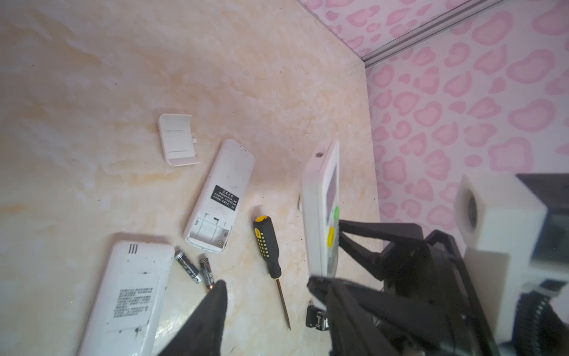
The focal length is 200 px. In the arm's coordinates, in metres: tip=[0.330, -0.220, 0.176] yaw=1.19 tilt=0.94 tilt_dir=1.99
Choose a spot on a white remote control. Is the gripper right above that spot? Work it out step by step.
White remote control: at (320, 209)
Going straight down, the gripper lands at: (168, 248)
Error right in the image ≈ 0.034 m
Error up in the image ≈ 0.037 m
Image right, in the arm's axes = (cos(yaw), sin(yaw)) = (cos(1.19), sin(1.19)) = (0.372, 0.928)
Image up, in the arm's axes = (-sin(yaw), cos(yaw)) = (-0.928, 0.372)
Move = error right * image right + error up * image up = 0.034 * (0.372, 0.928) + 0.037 * (-0.928, 0.372) = (-0.022, 0.045) m
Goal = tip + move = (0.330, -0.220) + (-0.022, 0.045) = (0.308, -0.175) m
Length of the move = sqrt((-0.022)^2 + 0.045^2) = 0.050 m
Lined up (within 0.02 m)? 0.050 >= 0.02, so no
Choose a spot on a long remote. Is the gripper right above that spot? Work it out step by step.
Long remote: at (129, 292)
Going straight down, the gripper lands at: (168, 248)
Error right in the image ≈ -0.031 m
Error up in the image ≈ -0.032 m
Image right, in the arm's axes = (cos(yaw), sin(yaw)) = (cos(1.19), sin(1.19)) = (0.372, 0.928)
Image up, in the arm's axes = (-sin(yaw), cos(yaw)) = (-0.928, 0.372)
Move = error right * image right + error up * image up = -0.031 * (0.372, 0.928) + (-0.032) * (-0.928, 0.372) = (0.018, -0.041) m
Goal = tip + move = (0.330, -0.220) + (0.018, -0.041) = (0.348, -0.261) m
Length of the move = sqrt(0.018^2 + (-0.041)^2) = 0.045 m
Lined up (within 0.02 m)? 0.045 >= 0.02, so no
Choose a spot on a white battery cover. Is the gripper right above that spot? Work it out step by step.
White battery cover: at (177, 140)
Going straight down, the gripper lands at: (168, 248)
Error right in the image ≈ 0.003 m
Error up in the image ≈ 0.113 m
Image right, in the arm's axes = (cos(yaw), sin(yaw)) = (cos(1.19), sin(1.19)) = (0.372, 0.928)
Image up, in the arm's axes = (-sin(yaw), cos(yaw)) = (-0.928, 0.372)
Move = error right * image right + error up * image up = 0.003 * (0.372, 0.928) + 0.113 * (-0.928, 0.372) = (-0.104, 0.045) m
Goal = tip + move = (0.330, -0.220) + (-0.104, 0.045) = (0.226, -0.175) m
Length of the move = sqrt((-0.104)^2 + 0.045^2) = 0.113 m
Lined up (within 0.02 m)? 0.113 >= 0.02, so no
